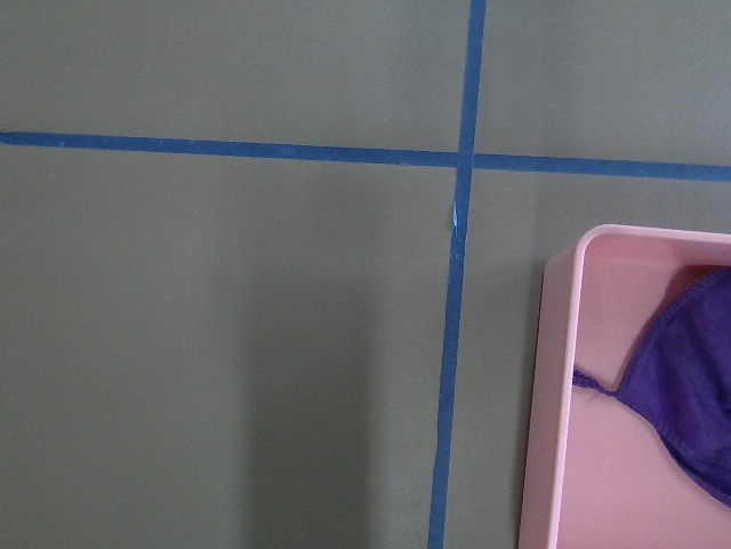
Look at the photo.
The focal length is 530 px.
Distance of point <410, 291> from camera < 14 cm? Nope
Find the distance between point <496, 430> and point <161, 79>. Best guess: 33.7 cm.
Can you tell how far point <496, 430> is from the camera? Somewhere near 35.4 cm.
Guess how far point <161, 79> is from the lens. Around 37.6 cm.
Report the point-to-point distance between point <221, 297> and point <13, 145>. About 19.4 cm, straight-line.
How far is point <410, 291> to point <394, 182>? Around 7.5 cm.
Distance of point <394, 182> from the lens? Looks like 36.0 cm.
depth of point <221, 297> Maybe 37.2 cm.
